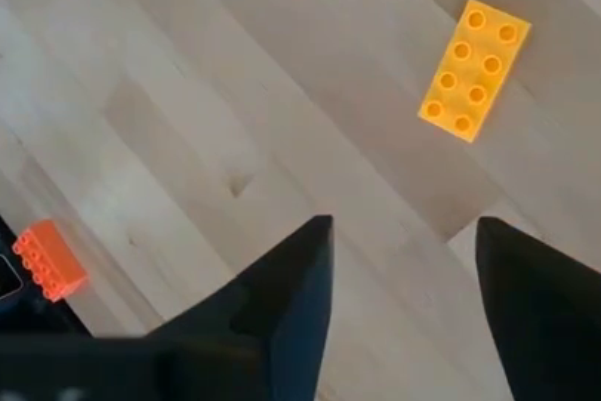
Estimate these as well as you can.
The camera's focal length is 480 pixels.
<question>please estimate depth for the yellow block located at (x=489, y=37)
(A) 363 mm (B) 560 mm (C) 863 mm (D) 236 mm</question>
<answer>(D) 236 mm</answer>
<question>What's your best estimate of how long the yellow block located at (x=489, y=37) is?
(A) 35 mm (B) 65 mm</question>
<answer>(B) 65 mm</answer>
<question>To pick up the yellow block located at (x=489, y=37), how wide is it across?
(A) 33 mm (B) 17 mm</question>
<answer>(A) 33 mm</answer>
